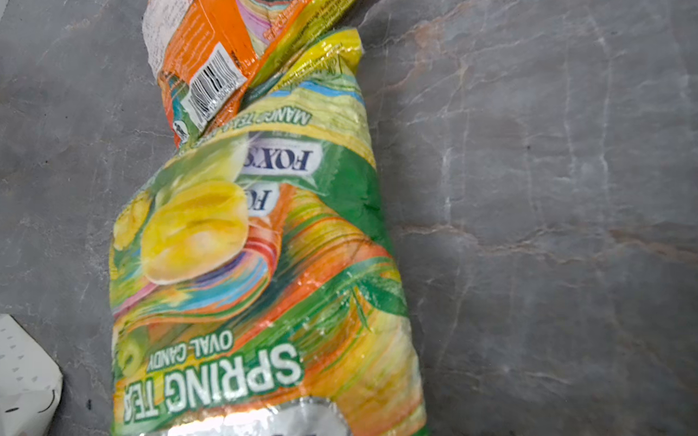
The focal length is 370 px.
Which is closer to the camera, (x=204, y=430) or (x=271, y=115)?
(x=204, y=430)

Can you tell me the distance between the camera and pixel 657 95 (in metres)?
0.092

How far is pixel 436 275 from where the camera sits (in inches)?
4.40

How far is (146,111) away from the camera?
248 millimetres

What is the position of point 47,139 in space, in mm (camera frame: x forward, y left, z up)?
(332, 247, 59)

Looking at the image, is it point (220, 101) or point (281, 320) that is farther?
point (220, 101)

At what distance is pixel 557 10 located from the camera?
11.4 cm

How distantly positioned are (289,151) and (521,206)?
0.071 m

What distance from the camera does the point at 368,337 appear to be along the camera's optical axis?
9.3 cm

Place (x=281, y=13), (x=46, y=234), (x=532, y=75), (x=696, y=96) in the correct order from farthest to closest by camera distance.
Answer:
(x=46, y=234) → (x=281, y=13) → (x=532, y=75) → (x=696, y=96)

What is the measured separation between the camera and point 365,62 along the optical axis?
15.4 centimetres

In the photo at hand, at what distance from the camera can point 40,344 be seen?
0.246m

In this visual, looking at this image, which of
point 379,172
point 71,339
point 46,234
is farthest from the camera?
point 46,234

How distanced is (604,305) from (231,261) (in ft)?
0.335

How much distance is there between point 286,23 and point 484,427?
15.0cm

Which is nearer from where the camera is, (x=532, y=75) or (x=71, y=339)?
(x=532, y=75)

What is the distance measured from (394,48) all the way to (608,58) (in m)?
0.074

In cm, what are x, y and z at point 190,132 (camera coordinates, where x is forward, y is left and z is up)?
(18.0, 7.2, 3.6)

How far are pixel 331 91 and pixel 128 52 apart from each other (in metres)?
0.231

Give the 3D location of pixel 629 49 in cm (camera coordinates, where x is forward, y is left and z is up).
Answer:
(9.9, -7.8, 4.3)

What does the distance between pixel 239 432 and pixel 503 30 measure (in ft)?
0.460

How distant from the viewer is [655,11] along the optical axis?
0.322 ft

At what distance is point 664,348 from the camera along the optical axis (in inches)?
3.02
